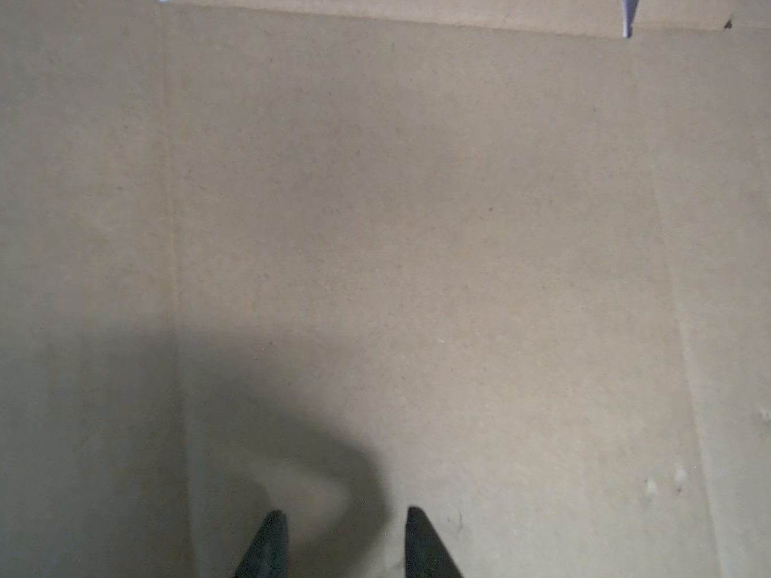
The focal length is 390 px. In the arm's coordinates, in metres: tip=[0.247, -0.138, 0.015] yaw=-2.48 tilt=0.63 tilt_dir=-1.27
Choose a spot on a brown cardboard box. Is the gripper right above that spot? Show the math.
Brown cardboard box: at (348, 259)
Going straight down, the gripper lands at: (329, 510)
Offset right in the picture ≈ 0.006 m
Offset up in the picture ≈ 0.064 m
Picture right, in the arm's axes = (cos(yaw), sin(yaw)) = (cos(-2.48), sin(-2.48)) = (-0.789, -0.614)
Picture up, in the arm's axes = (-sin(yaw), cos(yaw)) = (0.614, -0.789)
Move = offset right · picture right + offset up · picture up = 0.006 · (-0.789, -0.614) + 0.064 · (0.614, -0.789) = (0.035, -0.054) m
New position = tip + move = (0.247, -0.138) + (0.035, -0.054) = (0.282, -0.192) m
Distance to move = √(0.035² + (-0.054)²) = 0.064 m
Lined up (within 0.02 m)? 0.064 ≥ 0.02, so no
